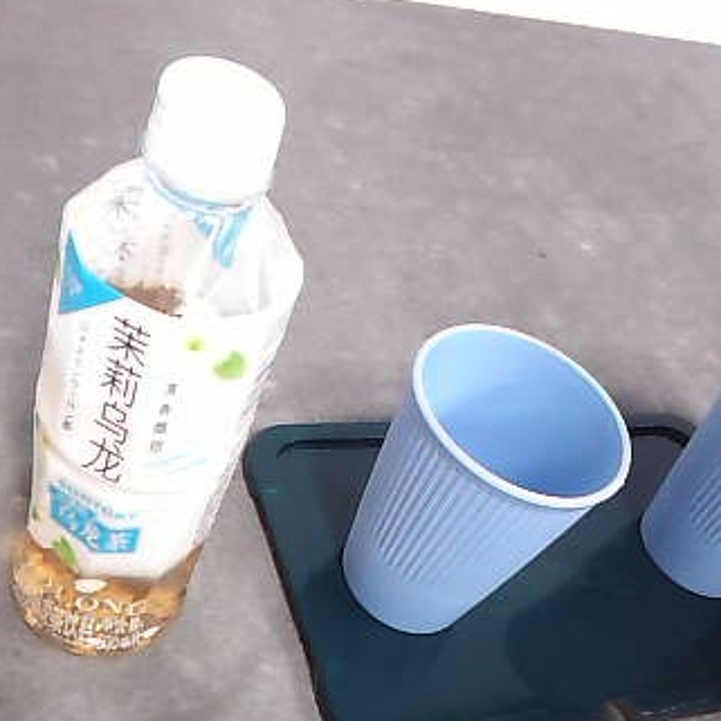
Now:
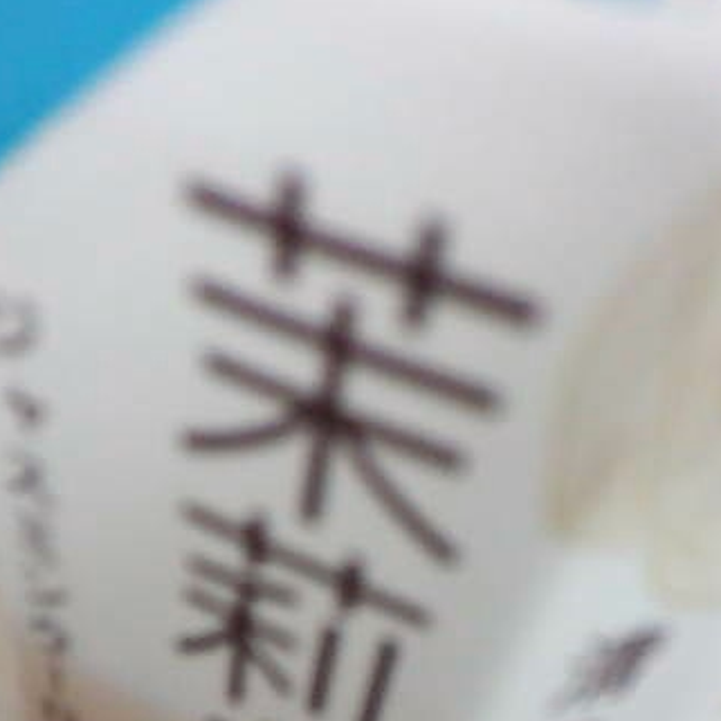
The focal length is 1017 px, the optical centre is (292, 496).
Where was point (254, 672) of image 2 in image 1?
[114, 389]
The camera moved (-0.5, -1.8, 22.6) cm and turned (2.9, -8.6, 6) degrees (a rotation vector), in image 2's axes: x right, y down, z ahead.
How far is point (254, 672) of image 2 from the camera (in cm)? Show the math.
In image 1: (114, 389)
Lens distortion: small
With the camera's turn undone = (114, 389) rotated by (-2.9, 8.6, -6) degrees = (261, 453)
Parallax in y = 453 - 672 = -219 px
Pixels from centre = 453 - 496 = -43 px
Depth = (focal length * move down - pixels from centre * move ahead) / parallax = (1017 * (-1.8) - (-43) * 22.6) / (-219) = (-1830.6 - (-971.8)) / (-219) = -858.8 / (-219) = 3.9 cm
